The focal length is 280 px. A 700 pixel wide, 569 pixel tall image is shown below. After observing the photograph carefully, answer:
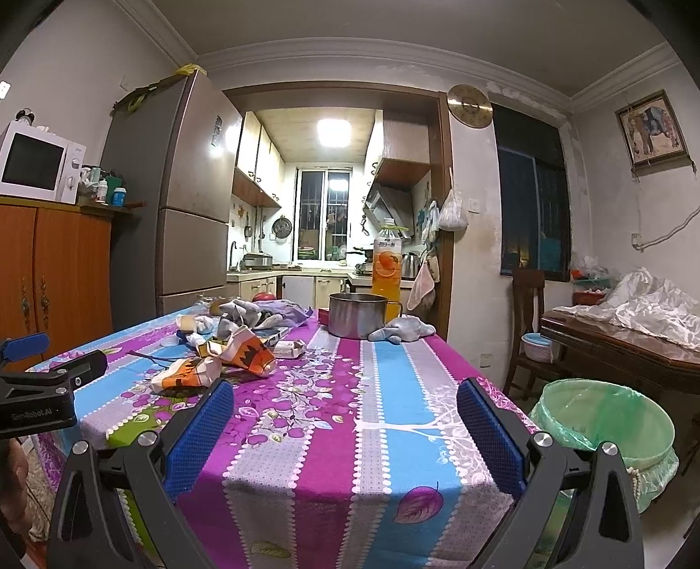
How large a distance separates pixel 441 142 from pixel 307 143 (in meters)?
1.956

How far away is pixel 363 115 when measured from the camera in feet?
7.714

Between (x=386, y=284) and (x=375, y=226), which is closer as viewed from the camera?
(x=386, y=284)

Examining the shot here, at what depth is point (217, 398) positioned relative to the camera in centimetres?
9.8

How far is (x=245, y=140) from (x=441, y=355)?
2.380 m

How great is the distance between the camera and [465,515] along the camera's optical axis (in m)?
0.161

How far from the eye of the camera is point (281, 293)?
10.950ft

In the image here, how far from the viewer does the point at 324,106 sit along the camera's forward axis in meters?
1.817

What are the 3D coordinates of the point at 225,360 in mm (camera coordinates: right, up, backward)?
(-162, -98, -324)

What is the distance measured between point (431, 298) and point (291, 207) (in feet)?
8.903

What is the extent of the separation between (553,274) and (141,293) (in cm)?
261.2

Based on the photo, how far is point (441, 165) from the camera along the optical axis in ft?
5.407

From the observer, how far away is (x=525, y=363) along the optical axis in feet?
4.575

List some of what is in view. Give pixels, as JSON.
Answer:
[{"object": "green bag", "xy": [608, 422]}]

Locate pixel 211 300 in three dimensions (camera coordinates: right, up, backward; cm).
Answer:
(-46.1, -4.8, -83.8)

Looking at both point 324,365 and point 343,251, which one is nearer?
point 324,365

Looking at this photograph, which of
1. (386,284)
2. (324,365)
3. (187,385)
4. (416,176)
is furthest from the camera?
(416,176)

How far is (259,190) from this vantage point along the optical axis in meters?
2.728
